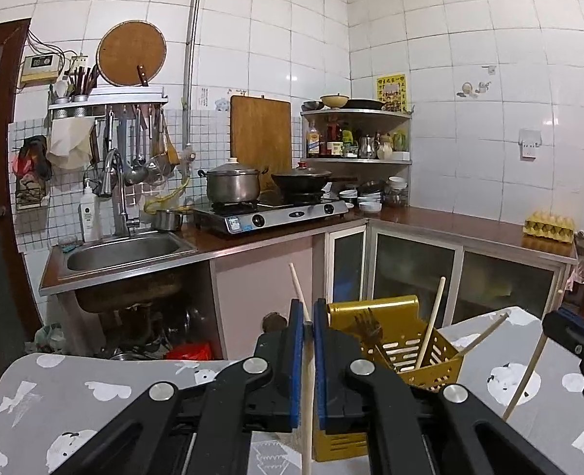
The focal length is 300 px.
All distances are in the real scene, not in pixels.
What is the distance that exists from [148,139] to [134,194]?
10.57 inches

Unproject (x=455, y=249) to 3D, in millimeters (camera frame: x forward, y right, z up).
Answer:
(1225, 742, -57)

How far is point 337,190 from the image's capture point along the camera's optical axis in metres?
2.130

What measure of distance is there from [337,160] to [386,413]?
1.855 meters

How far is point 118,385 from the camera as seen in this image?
0.356 metres

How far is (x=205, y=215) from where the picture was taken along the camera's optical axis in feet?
4.179

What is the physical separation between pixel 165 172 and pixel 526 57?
2138mm

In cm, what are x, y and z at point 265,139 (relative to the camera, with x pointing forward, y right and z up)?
(172.8, -16.5, 58.5)

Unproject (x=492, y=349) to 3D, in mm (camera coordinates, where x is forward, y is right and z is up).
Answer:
(420, 354, -201)

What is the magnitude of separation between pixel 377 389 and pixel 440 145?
2.010 meters

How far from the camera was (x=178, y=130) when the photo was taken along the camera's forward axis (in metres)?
1.392

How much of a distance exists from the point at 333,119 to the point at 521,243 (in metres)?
1.395

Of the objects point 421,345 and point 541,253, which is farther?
point 541,253

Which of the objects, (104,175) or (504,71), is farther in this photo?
(504,71)

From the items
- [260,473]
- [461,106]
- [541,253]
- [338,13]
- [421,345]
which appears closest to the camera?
[260,473]

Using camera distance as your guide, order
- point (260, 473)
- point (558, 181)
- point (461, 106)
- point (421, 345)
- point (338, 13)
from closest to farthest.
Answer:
point (260, 473)
point (421, 345)
point (558, 181)
point (461, 106)
point (338, 13)

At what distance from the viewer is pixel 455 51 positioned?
146.1 cm

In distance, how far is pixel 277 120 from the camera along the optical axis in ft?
5.782

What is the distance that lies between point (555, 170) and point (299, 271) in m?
1.552

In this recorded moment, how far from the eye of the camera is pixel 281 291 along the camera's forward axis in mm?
1358

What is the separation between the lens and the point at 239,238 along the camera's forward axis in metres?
1.177

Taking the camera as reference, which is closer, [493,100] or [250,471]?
[250,471]

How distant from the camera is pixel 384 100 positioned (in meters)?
1.964
